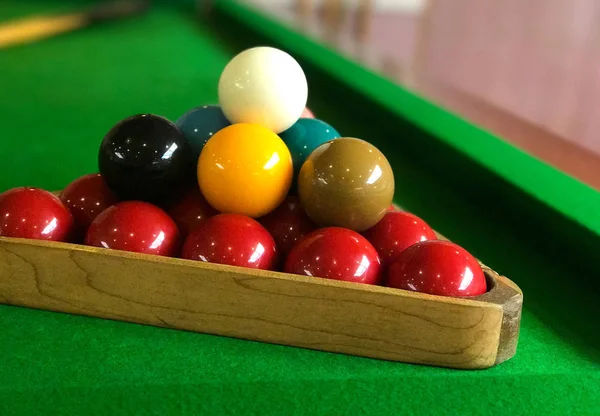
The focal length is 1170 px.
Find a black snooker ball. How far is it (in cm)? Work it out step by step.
Location: (145, 159)
Opposite edges: (99, 151), (193, 166)
Apparent span = sqrt((193 - 99)**2 + (166 - 151)**2) = 95 px
Real span ~ 5.4 cm
Distance = focal length * real span / apparent span = 1170 * 5.4 / 95 = 66.5 cm
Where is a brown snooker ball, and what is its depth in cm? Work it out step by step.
Location: (346, 184)
Opposite edges: (298, 183), (393, 186)
Apparent span = sqrt((393 - 298)**2 + (186 - 183)**2) = 95 px
Real span ~ 5.3 cm
Distance = focal length * real span / apparent span = 1170 * 5.3 / 95 = 65.3 cm
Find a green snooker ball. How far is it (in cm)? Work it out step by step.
Location: (306, 139)
Opposite edges: (290, 152), (326, 123)
Apparent span = sqrt((326 - 290)**2 + (152 - 123)**2) = 46 px
Real span ~ 2.8 cm
Distance = focal length * real span / apparent span = 1170 * 2.8 / 46 = 71.2 cm
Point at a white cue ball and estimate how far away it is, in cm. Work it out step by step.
Location: (263, 89)
Opposite edges: (219, 80), (307, 97)
Apparent span = sqrt((307 - 219)**2 + (97 - 80)**2) = 90 px
Real span ~ 5.4 cm
Distance = focal length * real span / apparent span = 1170 * 5.4 / 90 = 70.2 cm
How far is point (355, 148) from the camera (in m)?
0.654
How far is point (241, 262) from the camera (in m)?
0.618
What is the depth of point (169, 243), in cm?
64.3
